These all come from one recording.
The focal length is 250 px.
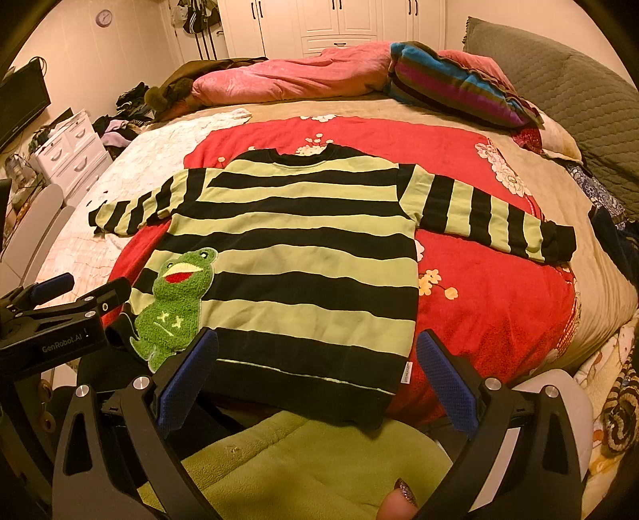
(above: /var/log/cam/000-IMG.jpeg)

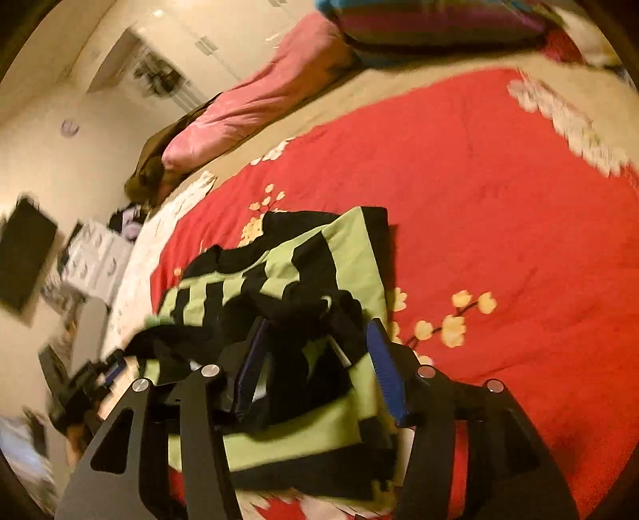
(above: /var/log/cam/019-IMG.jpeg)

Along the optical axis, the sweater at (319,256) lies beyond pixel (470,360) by ten centimetres.
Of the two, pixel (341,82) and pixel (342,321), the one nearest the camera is pixel (342,321).
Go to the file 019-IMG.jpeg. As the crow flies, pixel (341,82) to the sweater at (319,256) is sixty centimetres.
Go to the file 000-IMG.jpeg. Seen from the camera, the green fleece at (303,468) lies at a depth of twenty centimetres.
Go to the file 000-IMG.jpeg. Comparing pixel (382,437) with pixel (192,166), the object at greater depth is pixel (192,166).
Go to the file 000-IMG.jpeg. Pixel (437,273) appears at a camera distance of thirty centimetres.
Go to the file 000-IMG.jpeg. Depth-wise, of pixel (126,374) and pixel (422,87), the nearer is pixel (126,374).
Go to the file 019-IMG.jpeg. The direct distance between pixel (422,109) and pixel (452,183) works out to seventeen centimetres.
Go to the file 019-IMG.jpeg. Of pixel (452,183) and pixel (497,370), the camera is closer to pixel (497,370).
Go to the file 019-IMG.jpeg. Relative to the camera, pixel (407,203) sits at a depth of twenty-four centimetres.
